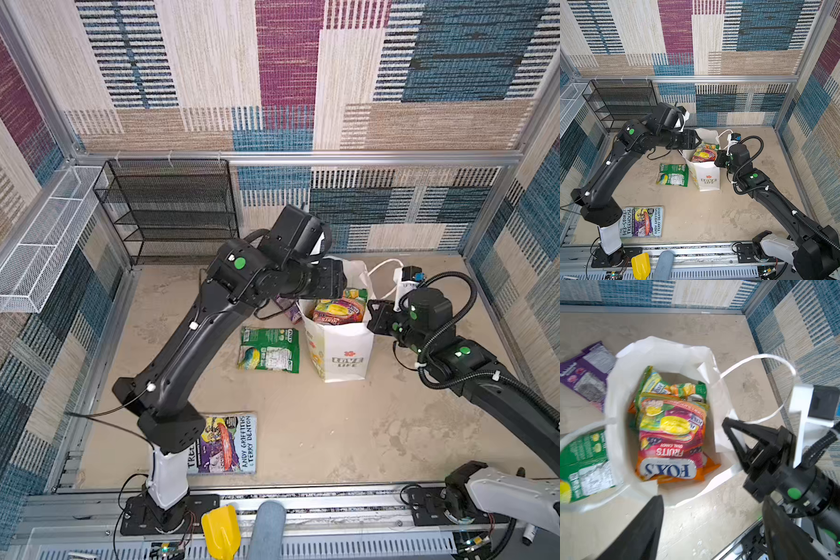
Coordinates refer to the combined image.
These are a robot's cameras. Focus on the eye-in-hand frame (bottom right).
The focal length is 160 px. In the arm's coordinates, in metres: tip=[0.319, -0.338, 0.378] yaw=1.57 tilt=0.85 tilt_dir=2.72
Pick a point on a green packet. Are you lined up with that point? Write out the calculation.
Green packet: pixel (574, 469)
Where the gripper would land if it went straight down: (663, 481)
Offset right in the picture ≈ -0.156 m
Offset up in the picture ≈ 0.017 m
Picture right, in the arm's axes = (cos(yaw), sin(yaw)) = (cos(1.57), sin(1.57)) = (0.001, 1.000)
Picture up, in the arm's axes = (-sin(yaw), cos(yaw)) = (-1.000, 0.001)
Move = offset right × picture right + offset up × picture up = -0.156 × (0.001, 1.000) + 0.017 × (-1.000, 0.001) = (-0.017, -0.156) m
Target = tip + move = (0.319, -0.338) + (-0.017, -0.156) = (0.302, -0.494) m
Length of the move = √((-0.017)² + (-0.156)²) = 0.157 m
Lined up (within 0.02 m)? 0.157 ≥ 0.02, so no
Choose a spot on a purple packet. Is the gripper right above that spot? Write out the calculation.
Purple packet: pixel (583, 377)
Where the gripper would land if it went straight down: (663, 481)
Offset right in the picture ≈ -0.174 m
Offset up in the picture ≈ 0.211 m
Picture right, in the arm's axes = (cos(yaw), sin(yaw)) = (cos(1.57), sin(1.57)) = (0.001, 1.000)
Picture up, in the arm's axes = (-sin(yaw), cos(yaw)) = (-1.000, 0.001)
Move = offset right × picture right + offset up × picture up = -0.174 × (0.001, 1.000) + 0.211 × (-1.000, 0.001) = (-0.211, -0.174) m
Target = tip + move = (0.319, -0.338) + (-0.211, -0.174) = (0.108, -0.512) m
Length of the move = √((-0.211)² + (-0.174)²) = 0.273 m
Lined up (within 0.02 m)? 0.273 ≥ 0.02, so no
